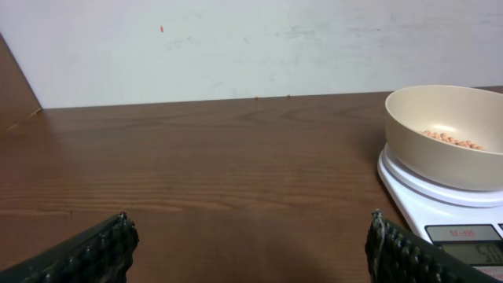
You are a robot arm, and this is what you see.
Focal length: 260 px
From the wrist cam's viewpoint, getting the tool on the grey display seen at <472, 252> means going down.
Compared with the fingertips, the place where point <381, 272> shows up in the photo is lower.
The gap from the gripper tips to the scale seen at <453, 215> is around 10.7 inches.
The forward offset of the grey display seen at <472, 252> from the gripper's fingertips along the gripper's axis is 3.7 inches.
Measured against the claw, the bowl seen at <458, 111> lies right.
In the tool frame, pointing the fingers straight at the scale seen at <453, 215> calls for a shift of 8.2 inches right and 4.4 inches down.
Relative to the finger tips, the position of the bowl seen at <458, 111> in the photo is higher.
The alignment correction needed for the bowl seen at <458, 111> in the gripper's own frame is 11.0 inches right and 1.6 inches down.
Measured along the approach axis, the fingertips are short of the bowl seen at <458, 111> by 10.1 inches.
